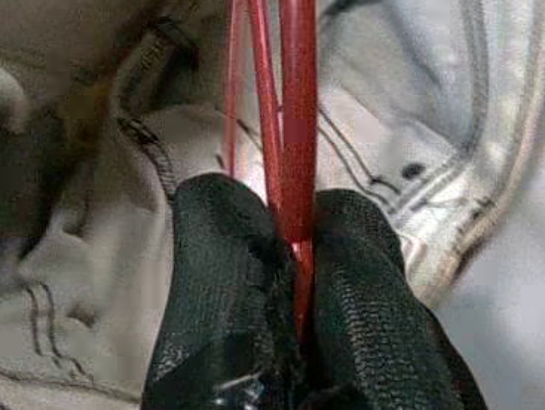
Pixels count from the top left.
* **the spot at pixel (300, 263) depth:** 3 inches.
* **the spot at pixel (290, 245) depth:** 3 inches.
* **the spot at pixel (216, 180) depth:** 4 inches.
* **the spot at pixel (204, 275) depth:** 3 inches.
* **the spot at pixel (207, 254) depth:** 3 inches.
